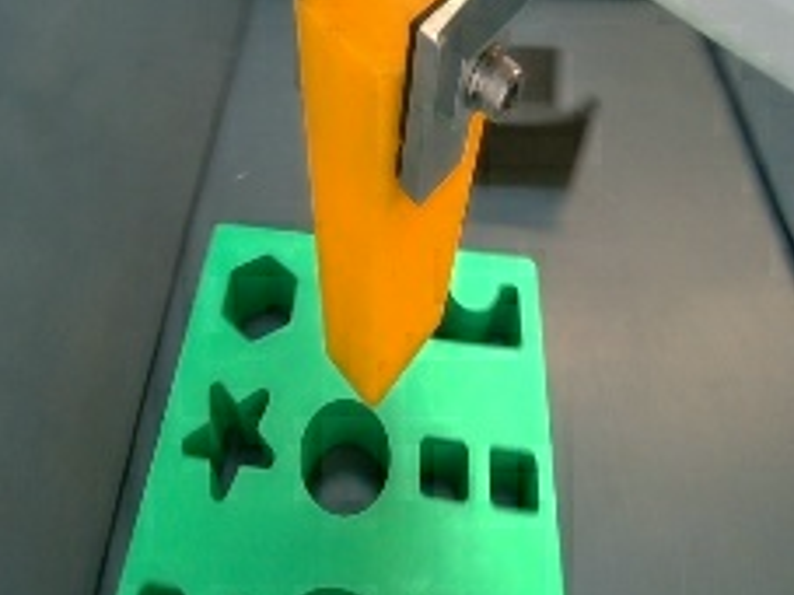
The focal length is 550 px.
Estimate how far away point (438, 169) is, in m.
0.138
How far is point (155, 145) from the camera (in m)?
0.458
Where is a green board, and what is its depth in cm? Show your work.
Location: (281, 516)
Edge pixels: (159, 448), (550, 448)
Apparent size = 550 − 159 = 391 px
Real size ≈ 22.8 cm
Distance from the camera = focal length × real size ÷ apparent size = 550 × 22.8 ÷ 391 = 32.1 cm
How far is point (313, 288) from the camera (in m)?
0.372
